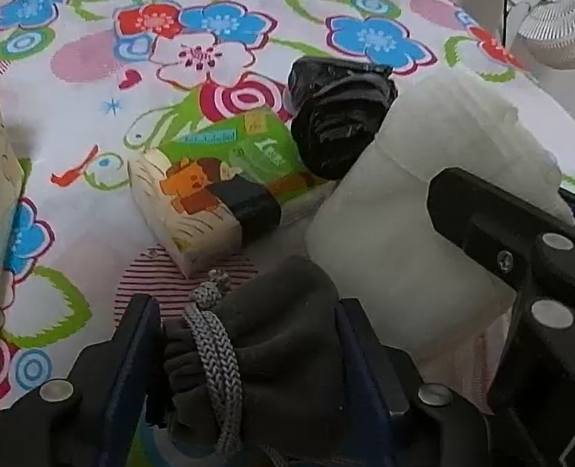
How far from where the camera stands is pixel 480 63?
303 millimetres

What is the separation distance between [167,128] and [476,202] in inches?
6.56

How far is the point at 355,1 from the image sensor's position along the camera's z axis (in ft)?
1.12

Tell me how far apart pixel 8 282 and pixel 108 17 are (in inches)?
8.97

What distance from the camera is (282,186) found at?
176 mm

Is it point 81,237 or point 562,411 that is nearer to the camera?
point 562,411

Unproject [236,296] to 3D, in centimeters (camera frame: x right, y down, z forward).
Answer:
(-1.3, 1.7, 11.9)

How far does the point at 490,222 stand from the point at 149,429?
120 mm

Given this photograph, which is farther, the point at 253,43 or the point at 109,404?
the point at 253,43

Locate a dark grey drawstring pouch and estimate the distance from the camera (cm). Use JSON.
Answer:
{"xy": [273, 338], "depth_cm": 11.2}

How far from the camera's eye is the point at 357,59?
282 mm

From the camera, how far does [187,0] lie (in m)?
0.32

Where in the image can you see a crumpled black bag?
(336, 116)

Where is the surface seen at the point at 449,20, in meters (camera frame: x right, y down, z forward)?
(0.146, -0.181, 0.345)

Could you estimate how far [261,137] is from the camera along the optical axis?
19.0cm

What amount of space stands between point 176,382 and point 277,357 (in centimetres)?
2.5

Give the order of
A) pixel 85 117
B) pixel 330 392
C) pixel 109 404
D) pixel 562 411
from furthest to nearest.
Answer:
pixel 85 117 > pixel 330 392 > pixel 109 404 > pixel 562 411

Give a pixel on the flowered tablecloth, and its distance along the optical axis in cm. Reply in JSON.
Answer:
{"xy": [237, 21], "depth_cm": 29.9}

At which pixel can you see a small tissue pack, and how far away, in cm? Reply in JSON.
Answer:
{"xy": [199, 205], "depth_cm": 16.7}

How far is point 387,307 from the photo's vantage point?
13.4 cm

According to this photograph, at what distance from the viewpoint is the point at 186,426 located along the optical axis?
10.3 centimetres
